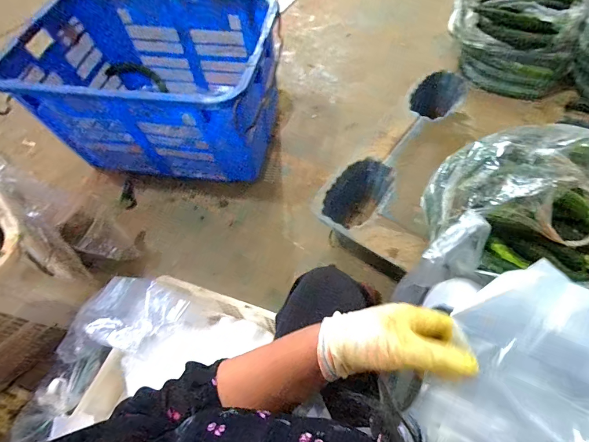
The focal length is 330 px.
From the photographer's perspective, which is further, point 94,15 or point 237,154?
point 94,15

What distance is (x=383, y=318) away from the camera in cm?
29.2

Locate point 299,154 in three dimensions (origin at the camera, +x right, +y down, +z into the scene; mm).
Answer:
(21, -227, 1173)

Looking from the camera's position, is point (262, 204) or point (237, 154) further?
point (262, 204)

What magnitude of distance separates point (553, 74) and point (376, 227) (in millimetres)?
785

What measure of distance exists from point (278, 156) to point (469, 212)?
815 mm

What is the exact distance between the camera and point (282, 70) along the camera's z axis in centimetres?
140.4

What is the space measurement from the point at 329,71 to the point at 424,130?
0.568 meters

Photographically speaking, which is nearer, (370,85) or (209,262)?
(209,262)

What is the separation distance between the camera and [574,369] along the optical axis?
0.858ft

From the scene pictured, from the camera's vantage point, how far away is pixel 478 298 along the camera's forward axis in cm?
30.6

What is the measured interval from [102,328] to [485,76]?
126.3cm

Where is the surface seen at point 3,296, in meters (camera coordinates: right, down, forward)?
(-0.551, 0.146, 0.686)

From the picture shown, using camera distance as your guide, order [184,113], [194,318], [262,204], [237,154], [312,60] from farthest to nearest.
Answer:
[312,60], [262,204], [237,154], [184,113], [194,318]

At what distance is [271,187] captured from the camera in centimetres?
112.5

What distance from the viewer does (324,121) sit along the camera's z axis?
1243 mm

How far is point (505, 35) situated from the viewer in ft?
3.173

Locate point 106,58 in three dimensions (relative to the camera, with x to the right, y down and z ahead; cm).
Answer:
(-63.3, -55.1, 124.0)

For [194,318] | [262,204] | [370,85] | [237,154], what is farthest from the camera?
[370,85]

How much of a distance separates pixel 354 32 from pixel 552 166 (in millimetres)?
1183

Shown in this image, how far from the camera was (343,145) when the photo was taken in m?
1.156

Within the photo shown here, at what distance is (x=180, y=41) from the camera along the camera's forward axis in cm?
121.4
